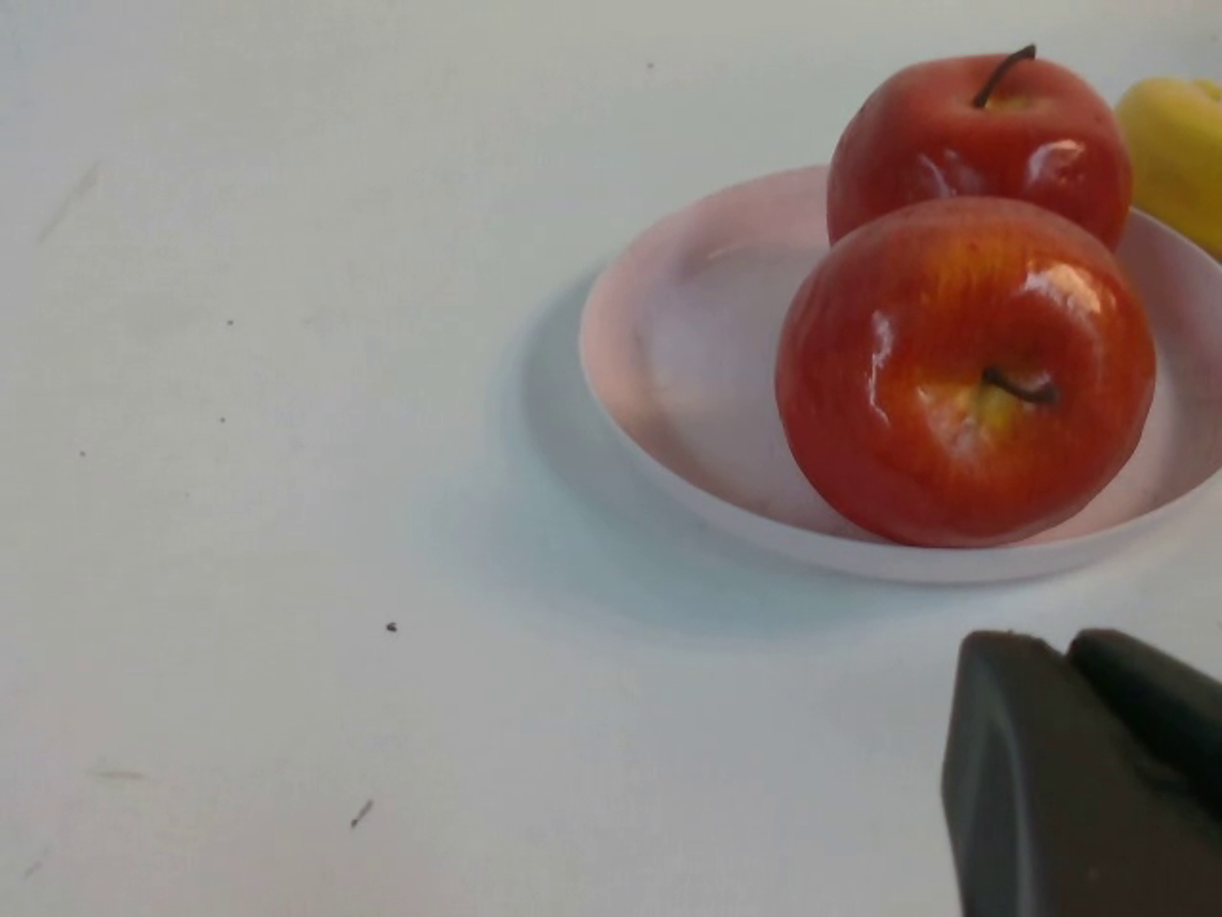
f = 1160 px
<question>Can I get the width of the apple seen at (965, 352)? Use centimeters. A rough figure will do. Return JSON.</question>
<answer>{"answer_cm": 8}</answer>
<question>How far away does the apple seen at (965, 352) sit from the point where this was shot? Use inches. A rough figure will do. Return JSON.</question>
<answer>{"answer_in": 10}</answer>
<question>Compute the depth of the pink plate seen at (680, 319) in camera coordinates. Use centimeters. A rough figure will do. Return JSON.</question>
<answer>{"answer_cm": 37}</answer>
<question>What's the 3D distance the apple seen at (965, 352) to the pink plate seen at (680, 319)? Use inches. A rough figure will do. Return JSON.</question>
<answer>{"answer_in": 5}</answer>
